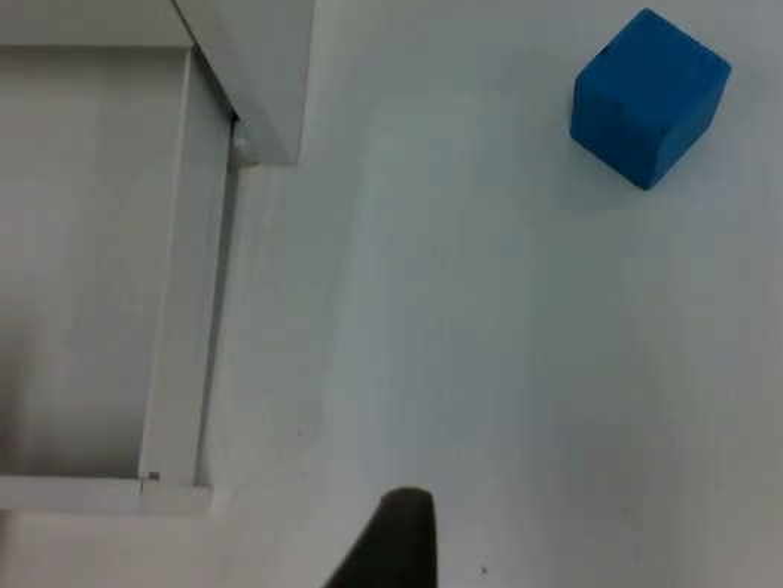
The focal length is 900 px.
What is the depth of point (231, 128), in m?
0.428
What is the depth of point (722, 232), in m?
0.431
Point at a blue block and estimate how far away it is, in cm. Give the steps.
Position in the image: (646, 98)
Endpoints: (601, 158), (690, 38)
Apparent size = √((690 - 601)² + (158 - 38)²) = 149 px
True size ≈ 6.6 cm
Depth = focal length × true size / apparent size = 900 × 6.6 / 149 = 39.9 cm
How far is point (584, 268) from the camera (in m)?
0.427
